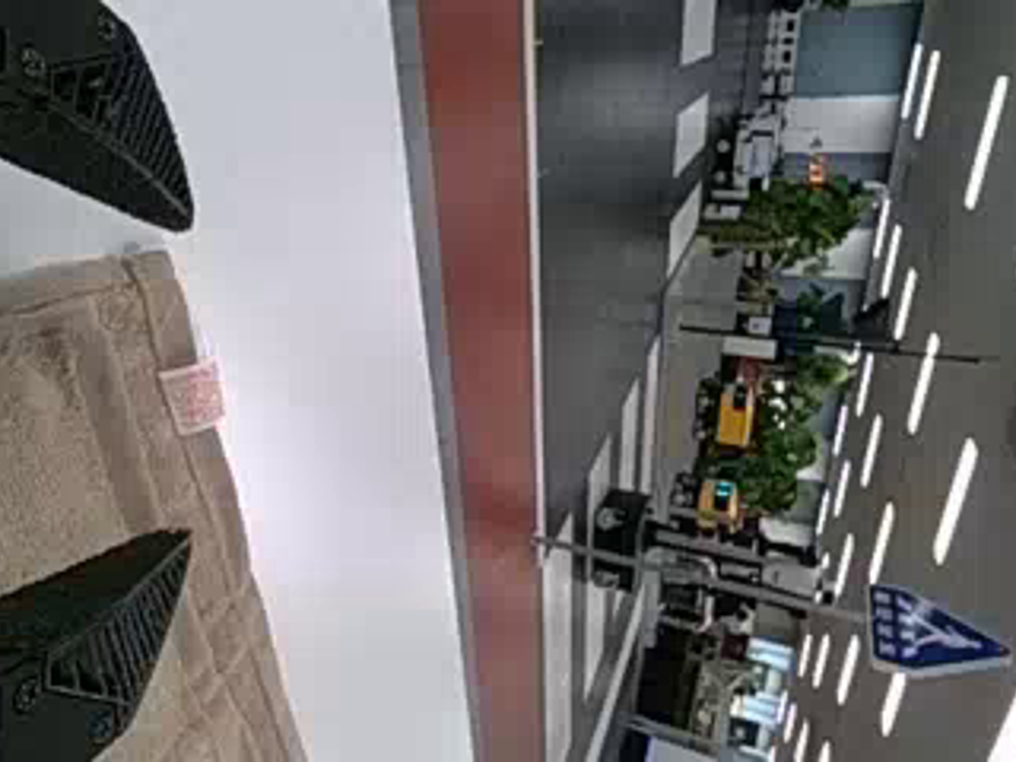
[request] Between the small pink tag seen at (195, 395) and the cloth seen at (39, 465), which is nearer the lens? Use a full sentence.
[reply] Out of the cloth seen at (39, 465) and the small pink tag seen at (195, 395), closest to the camera is the cloth.
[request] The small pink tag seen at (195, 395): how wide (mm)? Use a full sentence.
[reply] The physical width of the small pink tag seen at (195, 395) comes out to 18 mm.
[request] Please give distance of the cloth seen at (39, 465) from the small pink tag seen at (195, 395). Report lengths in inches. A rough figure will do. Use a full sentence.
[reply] The estimated distance from the small pink tag seen at (195, 395) to the cloth seen at (39, 465) is 2 in.
